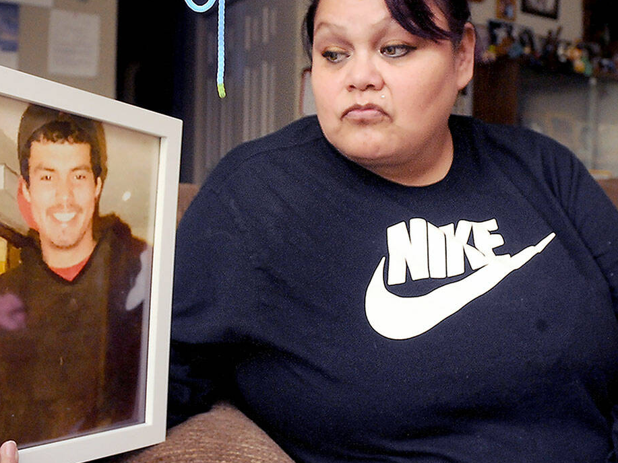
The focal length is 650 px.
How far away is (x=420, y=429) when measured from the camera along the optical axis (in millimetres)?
707

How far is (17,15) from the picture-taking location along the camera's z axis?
2.51 meters

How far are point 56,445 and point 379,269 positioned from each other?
40 centimetres

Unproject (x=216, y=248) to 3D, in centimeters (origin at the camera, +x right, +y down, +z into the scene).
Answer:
(-11, 2, 74)

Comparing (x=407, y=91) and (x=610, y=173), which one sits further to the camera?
(x=610, y=173)

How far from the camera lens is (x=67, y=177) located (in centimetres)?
46

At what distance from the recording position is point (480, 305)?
2.43 ft

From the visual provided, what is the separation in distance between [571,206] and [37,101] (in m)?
0.70

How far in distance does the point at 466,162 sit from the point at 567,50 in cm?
366

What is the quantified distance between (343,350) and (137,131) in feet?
1.11

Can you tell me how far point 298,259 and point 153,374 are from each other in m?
0.25

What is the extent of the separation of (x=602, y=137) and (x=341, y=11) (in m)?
3.83

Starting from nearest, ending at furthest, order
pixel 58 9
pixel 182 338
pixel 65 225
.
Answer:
pixel 65 225 < pixel 182 338 < pixel 58 9

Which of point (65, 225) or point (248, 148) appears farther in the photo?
point (248, 148)

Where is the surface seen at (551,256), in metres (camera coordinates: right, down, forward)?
(0.30, 0.03, 0.81)

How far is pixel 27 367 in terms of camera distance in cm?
43

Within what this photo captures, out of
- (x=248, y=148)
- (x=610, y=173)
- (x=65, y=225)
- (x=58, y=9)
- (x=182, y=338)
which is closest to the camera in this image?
(x=65, y=225)

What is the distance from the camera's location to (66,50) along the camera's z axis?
263 cm

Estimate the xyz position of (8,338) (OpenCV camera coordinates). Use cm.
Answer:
(-20, 7, 42)

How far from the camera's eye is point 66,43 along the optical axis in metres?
2.62

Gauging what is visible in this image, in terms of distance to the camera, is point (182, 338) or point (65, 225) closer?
point (65, 225)

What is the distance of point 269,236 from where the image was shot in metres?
0.74

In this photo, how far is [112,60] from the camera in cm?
267
